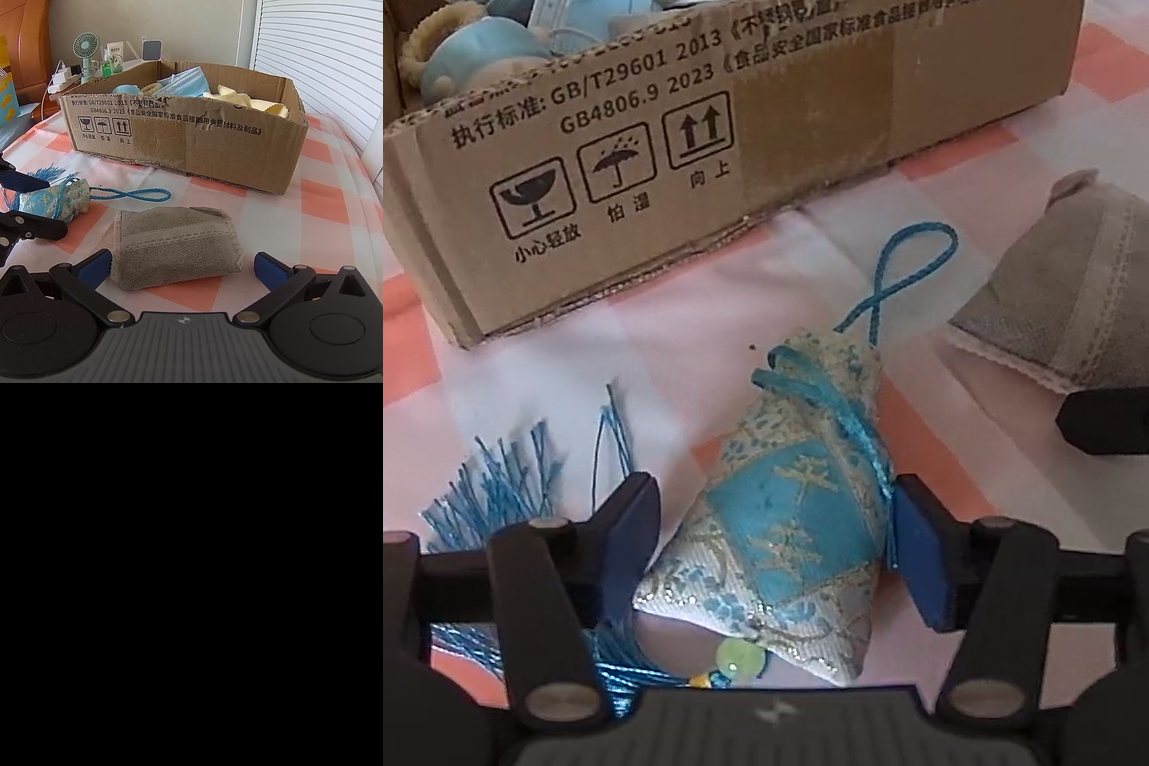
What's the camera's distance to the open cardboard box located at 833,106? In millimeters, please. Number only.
203
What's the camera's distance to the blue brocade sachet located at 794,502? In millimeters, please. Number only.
135
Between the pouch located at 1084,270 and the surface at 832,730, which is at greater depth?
pouch located at 1084,270
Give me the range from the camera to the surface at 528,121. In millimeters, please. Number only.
157
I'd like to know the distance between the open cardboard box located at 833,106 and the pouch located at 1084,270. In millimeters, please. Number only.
88
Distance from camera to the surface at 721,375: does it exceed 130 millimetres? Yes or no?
yes
